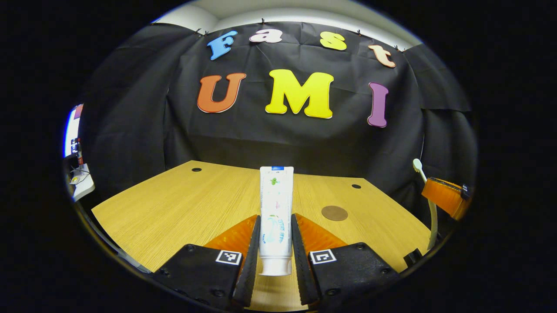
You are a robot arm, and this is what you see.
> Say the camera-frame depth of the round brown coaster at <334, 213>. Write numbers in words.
Three hundred eighty-one millimetres.
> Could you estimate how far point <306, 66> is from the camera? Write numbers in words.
Five hundred eighty-two millimetres.
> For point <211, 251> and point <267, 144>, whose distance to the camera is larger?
Point <267, 144>.
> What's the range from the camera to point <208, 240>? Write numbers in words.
Two hundred twenty-eight millimetres.
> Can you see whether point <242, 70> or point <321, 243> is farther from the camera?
Point <242, 70>.
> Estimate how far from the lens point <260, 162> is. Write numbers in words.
Seven hundred thirty-two millimetres.
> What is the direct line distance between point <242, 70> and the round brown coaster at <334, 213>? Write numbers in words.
Eight hundred eighty-nine millimetres.
